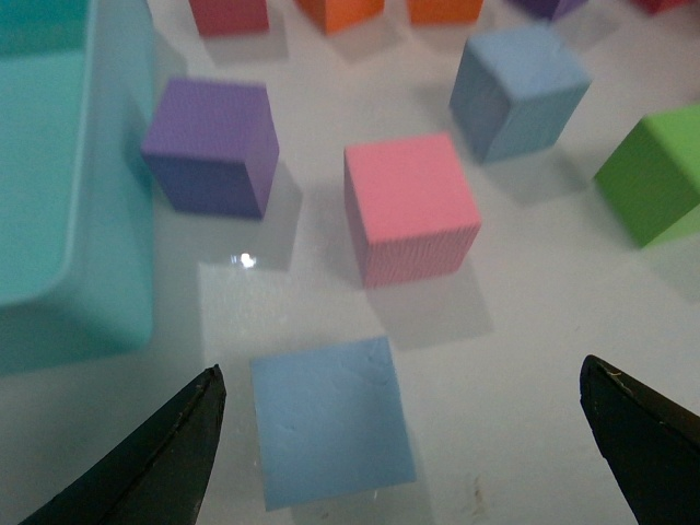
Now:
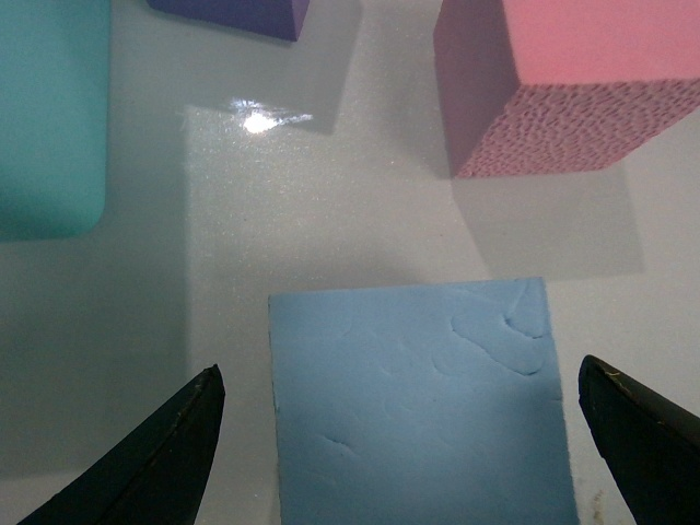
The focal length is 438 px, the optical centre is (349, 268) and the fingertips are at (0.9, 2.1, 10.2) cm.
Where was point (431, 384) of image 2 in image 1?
[332, 394]
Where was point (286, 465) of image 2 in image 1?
[262, 440]
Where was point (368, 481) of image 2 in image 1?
[303, 444]
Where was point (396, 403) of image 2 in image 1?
[315, 405]
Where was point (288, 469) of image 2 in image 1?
[264, 442]
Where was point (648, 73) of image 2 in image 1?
[433, 228]
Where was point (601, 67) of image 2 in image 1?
[408, 226]
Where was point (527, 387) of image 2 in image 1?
[380, 390]
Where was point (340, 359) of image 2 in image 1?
[287, 387]
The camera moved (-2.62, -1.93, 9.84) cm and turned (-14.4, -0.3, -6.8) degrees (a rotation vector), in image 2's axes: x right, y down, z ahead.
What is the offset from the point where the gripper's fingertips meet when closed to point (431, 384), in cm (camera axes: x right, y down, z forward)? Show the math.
In image 1: (332, 394)
Lens distortion: small
Without the rotation = (332, 394) rotated by (14.4, 0.3, 6.8) degrees = (327, 278)
Parallax in y = 278 - 384 = -106 px
Pixels from centre = 278 - 268 = 10 px
Depth = (focal length * move down - pixels from centre * move ahead) / parallax = (438 * (-1.93) - 10 * 9.84) / (-106) = (-845.34 - 98.4) / (-106) = -943.74 / (-106) = 8.9 cm
Right of the camera = (x - centre x) * depth / focal length = (431 - 349) * 8.9 / 438 = 1.7 cm
Down from the camera = (y - centre y) * depth / focal length = (384 - 268) * 8.9 / 438 = 2.4 cm
Offset = (right, down, depth) - fingertips = (1.7, 2.4, 8.9) - (0.9, 2.1, 10.2) = (0.8, 0.3, -1.3) cm
Between the fingers? yes
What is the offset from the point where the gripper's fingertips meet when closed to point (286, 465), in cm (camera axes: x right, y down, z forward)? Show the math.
In image 1: (262, 440)
Lens distortion: small
Without the rotation = (262, 440) rotated by (14.4, 0.3, 6.8) degrees = (257, 312)
Parallax in y = 312 - 465 = -153 px
Pixels from centre = 312 - 268 = 44 px
Depth = (focal length * move down - pixels from centre * move ahead) / parallax = (438 * (-1.93) - 44 * 9.84) / (-153) = (-845.34 - 432.96) / (-153) = -1278.3 / (-153) = 8.4 cm
Right of the camera = (x - centre x) * depth / focal length = (286 - 349) * 8.4 / 438 = -1.2 cm
Down from the camera = (y - centre y) * depth / focal length = (465 - 268) * 8.4 / 438 = 3.8 cm
Offset = (right, down, depth) - fingertips = (-1.2, 3.8, 8.4) - (0.9, 2.1, 10.2) = (-2.1, 1.7, -1.8) cm
Between the fingers? maybe
